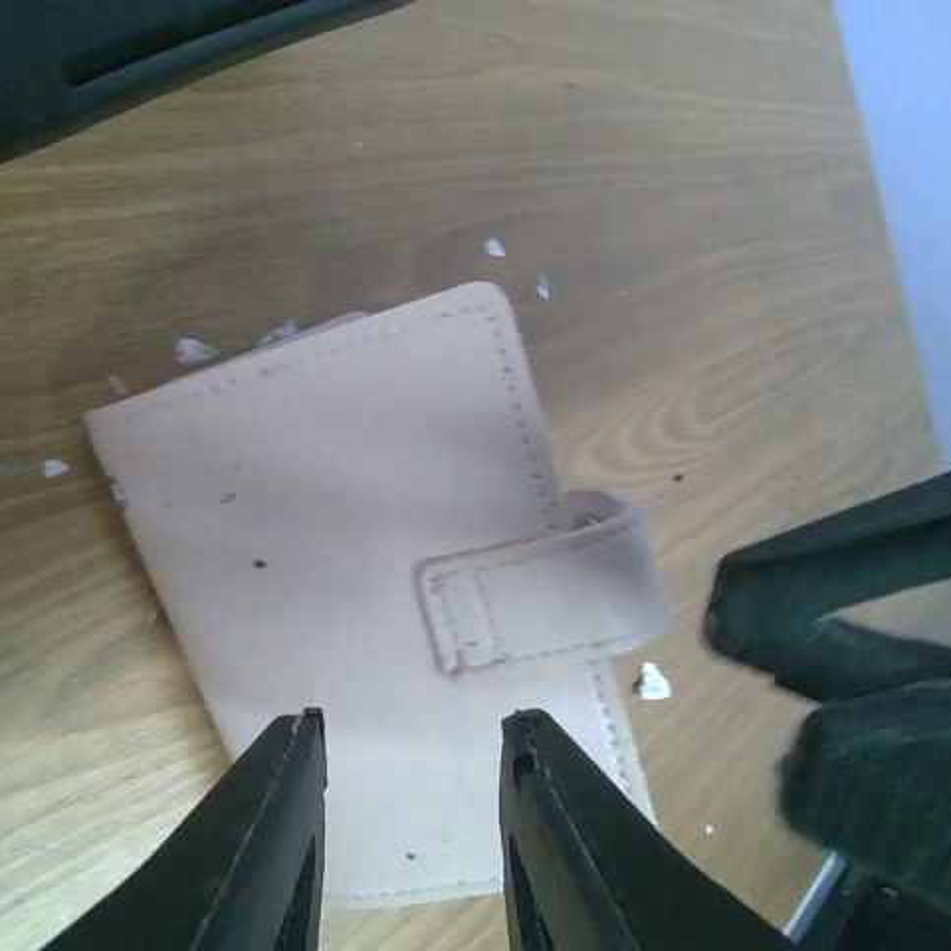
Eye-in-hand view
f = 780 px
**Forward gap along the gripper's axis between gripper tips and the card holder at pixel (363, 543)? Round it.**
2 in

